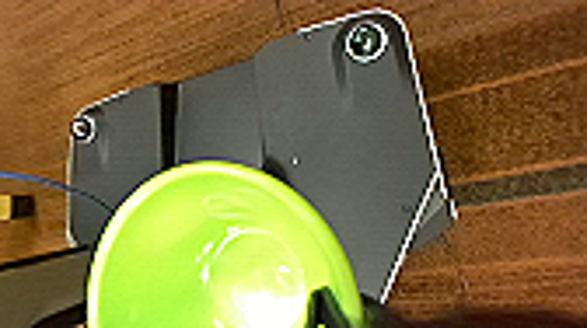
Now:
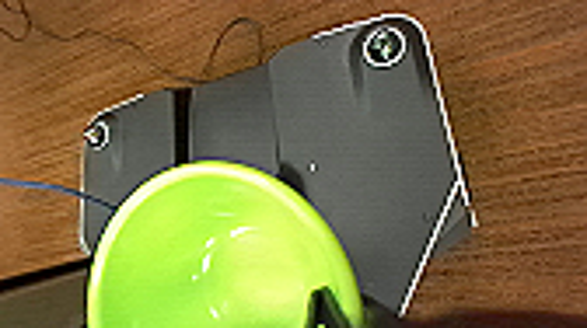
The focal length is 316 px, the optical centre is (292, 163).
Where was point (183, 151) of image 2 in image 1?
[169, 145]
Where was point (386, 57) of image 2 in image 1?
[367, 51]
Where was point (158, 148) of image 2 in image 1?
[145, 142]
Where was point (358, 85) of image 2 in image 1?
[340, 79]
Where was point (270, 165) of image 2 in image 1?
[256, 159]
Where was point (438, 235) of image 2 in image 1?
[417, 225]
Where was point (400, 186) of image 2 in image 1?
[380, 178]
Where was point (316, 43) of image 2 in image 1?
[300, 38]
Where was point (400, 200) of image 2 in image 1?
[380, 192]
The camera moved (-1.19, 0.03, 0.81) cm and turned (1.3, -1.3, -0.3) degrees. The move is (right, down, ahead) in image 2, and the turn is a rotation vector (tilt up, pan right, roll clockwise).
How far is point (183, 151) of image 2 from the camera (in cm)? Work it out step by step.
Match in image 1: (169, 145)
Lens distortion: small
Without the rotation = (169, 145) rotated by (-1.3, 1.3, 0.3) degrees = (177, 152)
Parallax in x = 177 - 183 = -6 px, too small to triangulate
Depth by eye ≈ 56.7 cm
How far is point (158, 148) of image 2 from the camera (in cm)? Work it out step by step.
Match in image 1: (145, 142)
Lens distortion: small
Without the rotation = (145, 142) rotated by (-1.3, 1.3, 0.3) degrees = (154, 149)
Parallax in x = 154 - 158 = -4 px, too small to triangulate
Depth by eye ≈ 56.1 cm
